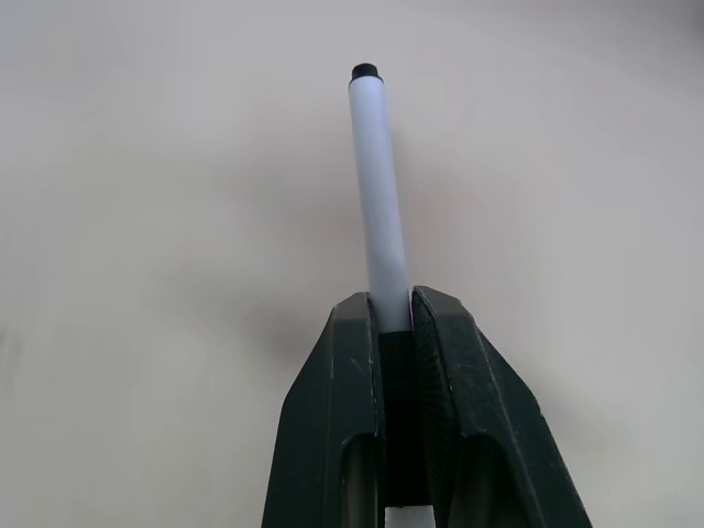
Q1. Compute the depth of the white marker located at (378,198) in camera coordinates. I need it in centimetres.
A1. about 9.7 cm

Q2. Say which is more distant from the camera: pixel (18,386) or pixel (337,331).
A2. pixel (18,386)

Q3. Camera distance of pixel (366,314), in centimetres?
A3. about 8.0 cm

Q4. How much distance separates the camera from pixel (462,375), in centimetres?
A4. about 6.4 cm

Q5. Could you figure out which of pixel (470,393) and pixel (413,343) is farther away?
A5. pixel (413,343)

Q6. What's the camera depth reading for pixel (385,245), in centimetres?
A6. about 9.3 cm

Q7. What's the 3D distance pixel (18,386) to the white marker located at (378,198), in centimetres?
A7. about 12.5 cm

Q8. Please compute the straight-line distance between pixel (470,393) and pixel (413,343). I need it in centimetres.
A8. about 2.2 cm

